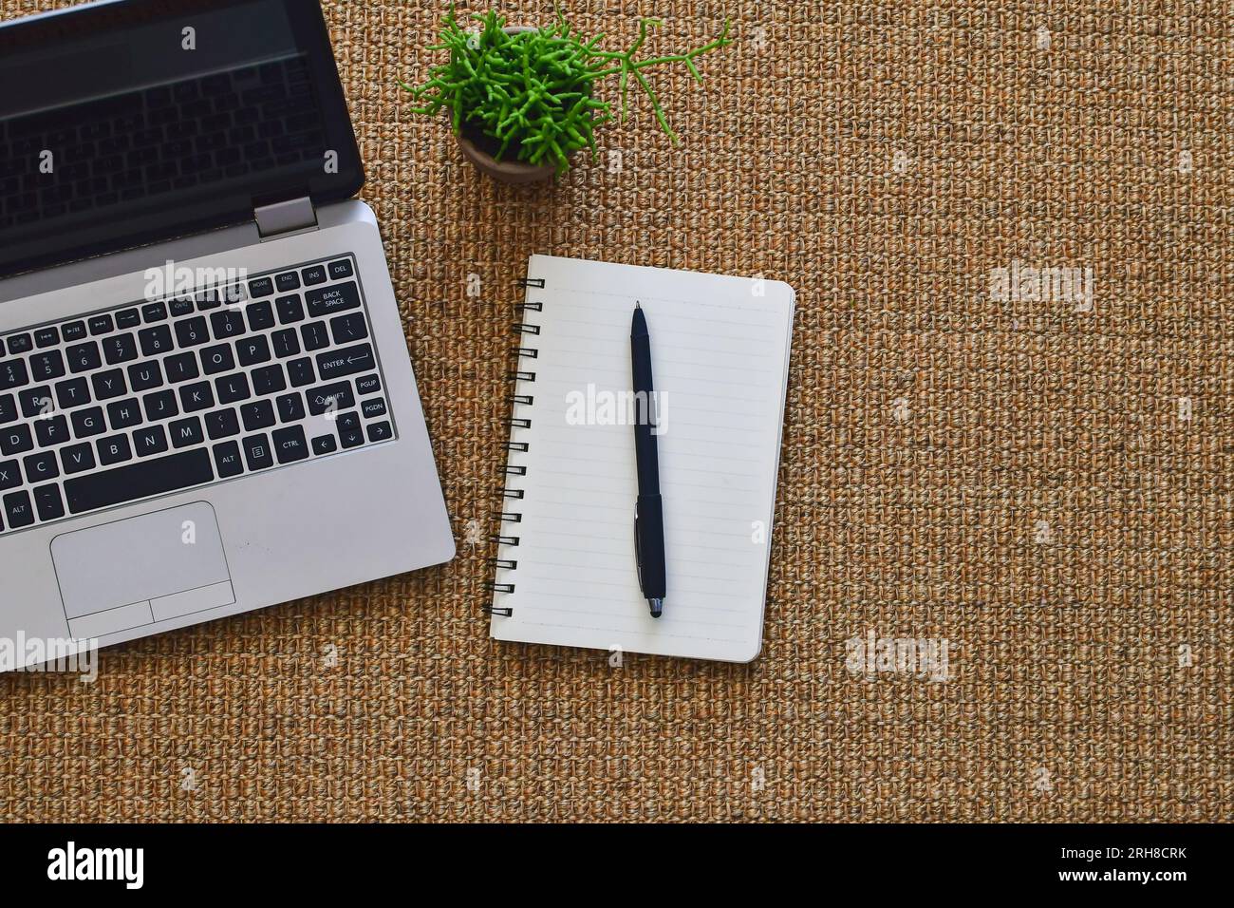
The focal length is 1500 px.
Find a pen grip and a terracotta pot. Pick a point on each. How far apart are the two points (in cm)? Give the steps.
Pen grip: pixel (650, 545), depth: about 74.3 cm
Terracotta pot: pixel (506, 163), depth: about 72.4 cm
Difference across the image: about 19.8 cm
Depth difference = 74.3 - 72.4 = 1.9 cm
Total distance = sqrt(difference across the image^2 + depth difference^2) = sqrt(19.8^2 + 1.9^2) = 19.9 cm
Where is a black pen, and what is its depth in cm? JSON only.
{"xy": [646, 473], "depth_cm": 74.7}
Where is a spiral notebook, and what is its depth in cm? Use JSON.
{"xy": [597, 460], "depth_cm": 75.4}
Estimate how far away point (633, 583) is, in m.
0.752
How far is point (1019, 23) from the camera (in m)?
0.782
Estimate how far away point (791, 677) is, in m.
0.763
